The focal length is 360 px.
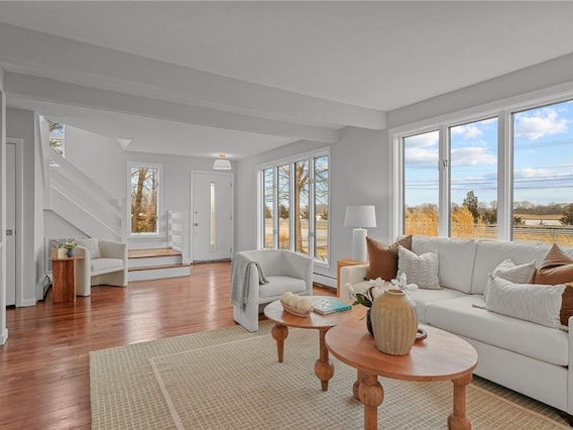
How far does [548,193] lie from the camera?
10.4ft

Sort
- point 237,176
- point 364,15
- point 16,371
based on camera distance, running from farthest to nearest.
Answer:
point 237,176 → point 16,371 → point 364,15

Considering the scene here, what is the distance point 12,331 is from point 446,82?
16.3 ft

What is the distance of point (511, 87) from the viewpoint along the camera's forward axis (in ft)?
10.8

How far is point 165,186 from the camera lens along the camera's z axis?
7918mm

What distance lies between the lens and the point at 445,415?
2.11 meters

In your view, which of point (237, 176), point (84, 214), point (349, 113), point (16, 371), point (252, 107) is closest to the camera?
point (16, 371)

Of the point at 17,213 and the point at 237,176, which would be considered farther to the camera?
the point at 237,176

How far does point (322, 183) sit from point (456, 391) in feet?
14.6

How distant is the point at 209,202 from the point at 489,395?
7.09 metres

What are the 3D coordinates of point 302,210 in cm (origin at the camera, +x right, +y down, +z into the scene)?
(29, -8, 659)

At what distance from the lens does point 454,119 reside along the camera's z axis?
3826 millimetres

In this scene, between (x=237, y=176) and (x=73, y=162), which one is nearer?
(x=73, y=162)

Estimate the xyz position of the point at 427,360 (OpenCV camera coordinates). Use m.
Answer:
(0.71, 0.74, 1.79)

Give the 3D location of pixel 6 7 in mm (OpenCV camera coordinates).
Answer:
(-1782, -1320, 2299)

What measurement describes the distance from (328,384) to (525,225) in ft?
7.86

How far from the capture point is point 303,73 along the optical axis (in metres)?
3.30

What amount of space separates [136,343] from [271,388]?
1.54 meters

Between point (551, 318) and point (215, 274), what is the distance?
557 centimetres

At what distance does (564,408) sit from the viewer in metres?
2.05

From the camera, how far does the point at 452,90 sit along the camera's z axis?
12.4ft

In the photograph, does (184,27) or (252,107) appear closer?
(184,27)

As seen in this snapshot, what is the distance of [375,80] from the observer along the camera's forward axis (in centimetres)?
347
